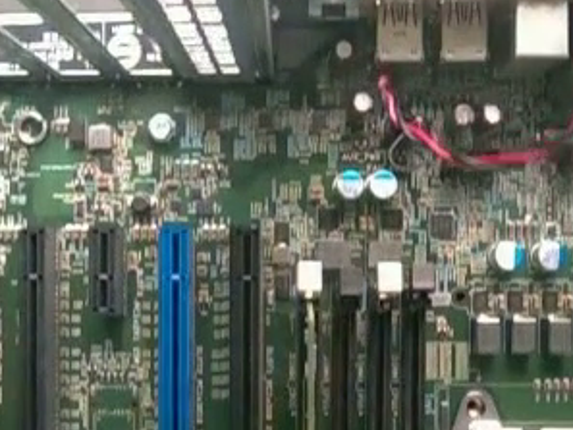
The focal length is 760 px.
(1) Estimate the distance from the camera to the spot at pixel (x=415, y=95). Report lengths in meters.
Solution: 0.228
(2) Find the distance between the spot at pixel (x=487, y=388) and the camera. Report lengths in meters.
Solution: 0.225
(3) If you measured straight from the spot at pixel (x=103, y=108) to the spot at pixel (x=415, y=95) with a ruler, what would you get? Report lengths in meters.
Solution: 0.094
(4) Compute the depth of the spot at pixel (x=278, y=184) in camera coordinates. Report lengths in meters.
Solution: 0.229
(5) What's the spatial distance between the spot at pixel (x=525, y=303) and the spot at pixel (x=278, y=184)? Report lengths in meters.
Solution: 0.082
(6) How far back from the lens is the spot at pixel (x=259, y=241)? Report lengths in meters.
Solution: 0.220
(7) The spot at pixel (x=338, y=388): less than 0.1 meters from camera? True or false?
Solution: false
